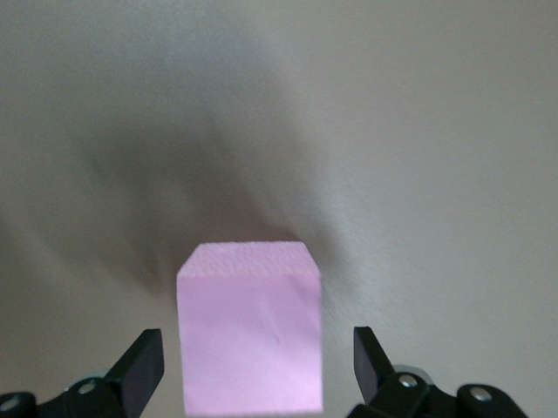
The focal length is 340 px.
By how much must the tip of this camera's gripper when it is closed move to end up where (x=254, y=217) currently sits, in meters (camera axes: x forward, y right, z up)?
(0.030, -0.005, 0.056)

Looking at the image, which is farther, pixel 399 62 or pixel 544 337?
pixel 544 337

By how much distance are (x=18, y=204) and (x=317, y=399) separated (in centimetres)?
18.8

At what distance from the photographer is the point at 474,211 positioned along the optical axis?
0.201 meters

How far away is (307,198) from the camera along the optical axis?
19.5 centimetres

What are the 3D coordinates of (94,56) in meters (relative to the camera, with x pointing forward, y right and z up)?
(0.181, -0.101, 0.083)

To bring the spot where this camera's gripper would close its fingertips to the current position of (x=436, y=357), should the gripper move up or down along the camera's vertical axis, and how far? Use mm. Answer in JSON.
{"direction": "down", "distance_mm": 32}

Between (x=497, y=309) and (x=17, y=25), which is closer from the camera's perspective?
(x=17, y=25)

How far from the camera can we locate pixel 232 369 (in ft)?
0.459

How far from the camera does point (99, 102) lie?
0.601 ft

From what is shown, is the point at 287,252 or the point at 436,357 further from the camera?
the point at 436,357

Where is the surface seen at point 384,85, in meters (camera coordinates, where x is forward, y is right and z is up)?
(0.190, 0.059, 0.071)

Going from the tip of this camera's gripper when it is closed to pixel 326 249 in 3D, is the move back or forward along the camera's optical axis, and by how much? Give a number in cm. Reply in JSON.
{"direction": "forward", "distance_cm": 3.5}

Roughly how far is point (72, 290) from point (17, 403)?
0.352ft

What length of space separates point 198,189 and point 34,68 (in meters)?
0.108

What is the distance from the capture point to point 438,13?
0.188m

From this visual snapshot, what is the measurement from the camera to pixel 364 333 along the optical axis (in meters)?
0.140

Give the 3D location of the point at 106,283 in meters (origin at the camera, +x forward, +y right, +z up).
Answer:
(0.193, -0.101, -0.042)

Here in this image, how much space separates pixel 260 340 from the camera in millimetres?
139

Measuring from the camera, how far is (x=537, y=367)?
0.213 metres

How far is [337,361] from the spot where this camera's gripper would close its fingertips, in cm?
7.0

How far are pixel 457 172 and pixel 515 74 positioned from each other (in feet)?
0.214

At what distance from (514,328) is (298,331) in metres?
0.158

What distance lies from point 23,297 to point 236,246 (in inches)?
5.04

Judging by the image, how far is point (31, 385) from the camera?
0.197 m
